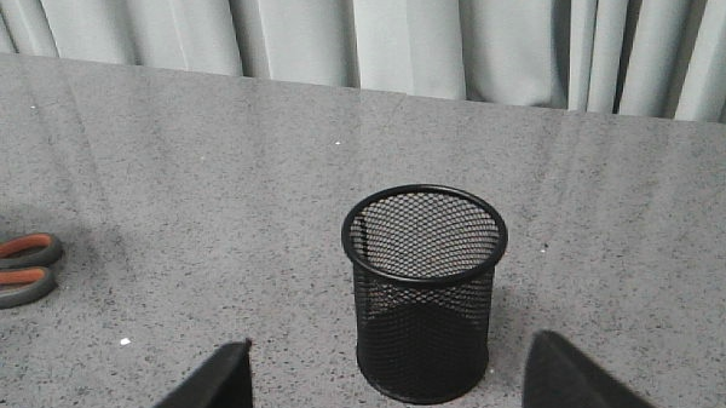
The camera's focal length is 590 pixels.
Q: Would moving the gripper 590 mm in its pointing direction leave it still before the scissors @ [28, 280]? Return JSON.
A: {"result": false}
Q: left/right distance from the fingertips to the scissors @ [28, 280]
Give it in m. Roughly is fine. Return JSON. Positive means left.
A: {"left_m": 0.26}
